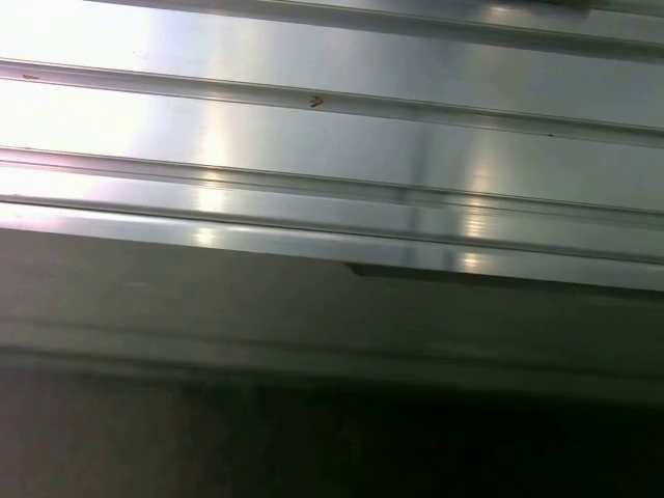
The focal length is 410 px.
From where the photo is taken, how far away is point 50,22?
0.19m

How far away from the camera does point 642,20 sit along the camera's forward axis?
19.7 centimetres

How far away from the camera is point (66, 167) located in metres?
0.20

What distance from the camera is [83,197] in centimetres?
20.5

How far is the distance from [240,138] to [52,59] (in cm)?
9.2

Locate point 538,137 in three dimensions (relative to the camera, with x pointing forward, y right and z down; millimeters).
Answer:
(201, 103, -57)

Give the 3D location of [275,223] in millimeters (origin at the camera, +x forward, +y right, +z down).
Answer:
(214, -28, -16)

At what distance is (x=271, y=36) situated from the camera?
0.19 meters

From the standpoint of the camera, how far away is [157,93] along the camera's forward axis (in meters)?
0.19

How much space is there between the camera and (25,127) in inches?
7.53

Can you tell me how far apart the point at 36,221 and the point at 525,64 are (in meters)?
0.26

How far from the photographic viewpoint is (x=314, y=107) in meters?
0.20

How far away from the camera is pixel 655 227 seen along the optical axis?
0.22 meters

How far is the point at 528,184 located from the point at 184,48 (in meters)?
0.18

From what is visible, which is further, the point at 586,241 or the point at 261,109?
the point at 586,241

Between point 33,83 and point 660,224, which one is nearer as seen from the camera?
point 33,83

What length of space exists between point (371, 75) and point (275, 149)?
0.06 m

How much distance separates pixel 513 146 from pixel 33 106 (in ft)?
0.75

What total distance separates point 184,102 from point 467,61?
136mm

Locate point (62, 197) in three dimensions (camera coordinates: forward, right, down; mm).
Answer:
(204, -134, -28)

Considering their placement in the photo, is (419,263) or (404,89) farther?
(419,263)
